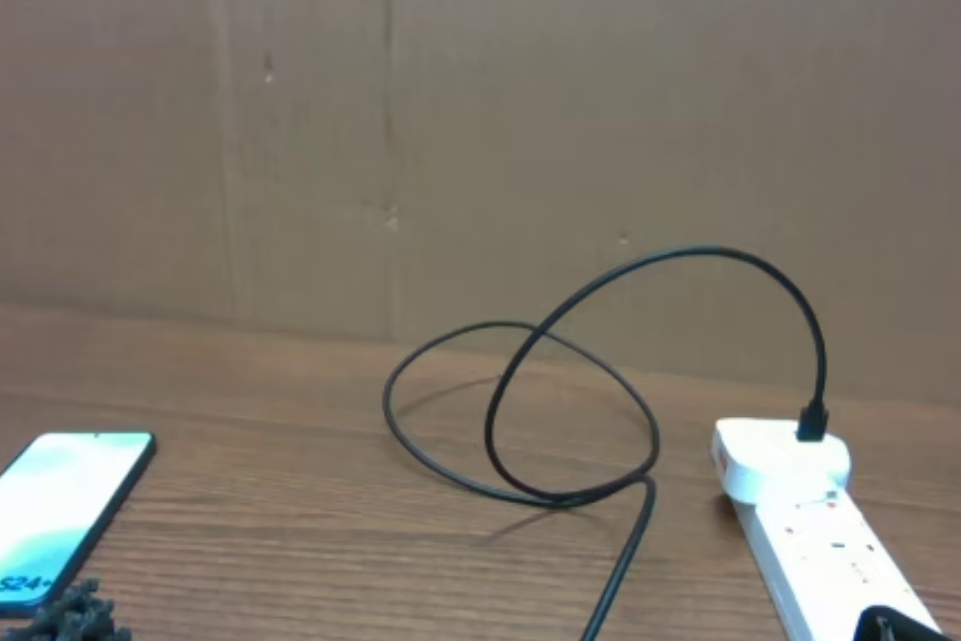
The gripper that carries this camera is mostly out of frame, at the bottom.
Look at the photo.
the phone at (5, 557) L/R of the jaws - Left
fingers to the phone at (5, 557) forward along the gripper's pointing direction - 21 cm
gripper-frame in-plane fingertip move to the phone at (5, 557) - 25 cm left, then 16 cm down
